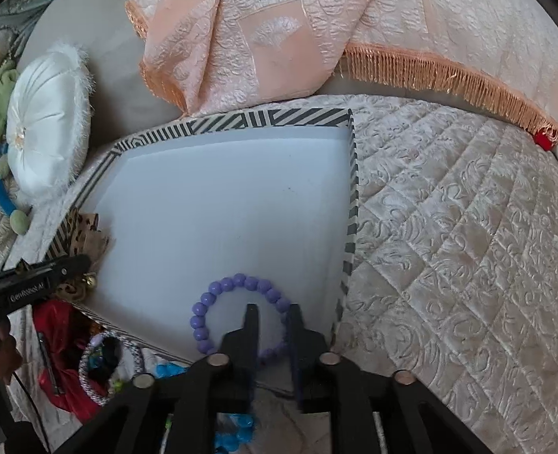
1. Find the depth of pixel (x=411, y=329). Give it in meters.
Estimated at 0.123 m.
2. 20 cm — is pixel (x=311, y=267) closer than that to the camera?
yes
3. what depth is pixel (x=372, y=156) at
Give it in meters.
0.216 m from the camera.
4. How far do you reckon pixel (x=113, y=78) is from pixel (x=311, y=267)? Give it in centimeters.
approx 52.4 cm
